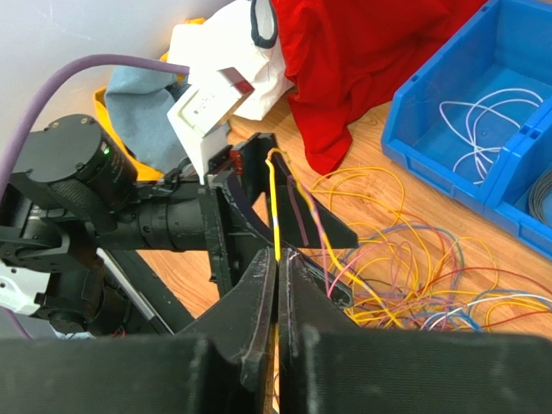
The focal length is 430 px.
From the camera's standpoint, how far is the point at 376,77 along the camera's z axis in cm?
63.6

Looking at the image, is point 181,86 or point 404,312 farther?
point 181,86

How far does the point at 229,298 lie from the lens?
97 mm

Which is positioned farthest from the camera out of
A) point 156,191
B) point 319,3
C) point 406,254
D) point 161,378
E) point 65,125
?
point 406,254

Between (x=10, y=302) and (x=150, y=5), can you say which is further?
(x=150, y=5)

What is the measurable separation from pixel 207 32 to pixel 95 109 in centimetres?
23.7

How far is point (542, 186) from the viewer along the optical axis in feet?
1.655

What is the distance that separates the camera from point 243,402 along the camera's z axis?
0.174 ft

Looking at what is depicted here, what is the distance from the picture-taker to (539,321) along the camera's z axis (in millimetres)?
451

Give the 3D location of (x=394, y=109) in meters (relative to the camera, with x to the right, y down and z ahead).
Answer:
(0.145, -0.119, 0.524)

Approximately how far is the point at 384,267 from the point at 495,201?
0.149 m

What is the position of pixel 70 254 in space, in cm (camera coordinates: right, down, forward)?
(-15.8, 3.7, 32.9)

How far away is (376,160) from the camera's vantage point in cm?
61.0

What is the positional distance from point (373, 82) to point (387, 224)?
222 millimetres

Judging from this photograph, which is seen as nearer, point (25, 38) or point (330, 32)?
point (330, 32)

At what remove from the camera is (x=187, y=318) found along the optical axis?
593mm

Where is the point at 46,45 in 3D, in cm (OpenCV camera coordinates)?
(-35.2, -24.7, 65.6)

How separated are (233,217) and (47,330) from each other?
0.530 meters

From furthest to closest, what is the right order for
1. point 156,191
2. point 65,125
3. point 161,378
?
point 156,191
point 65,125
point 161,378

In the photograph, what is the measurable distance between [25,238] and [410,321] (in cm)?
39.5

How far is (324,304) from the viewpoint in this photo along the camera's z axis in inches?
3.64

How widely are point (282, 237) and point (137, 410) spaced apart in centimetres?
35.3

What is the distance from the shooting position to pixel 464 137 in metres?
0.580
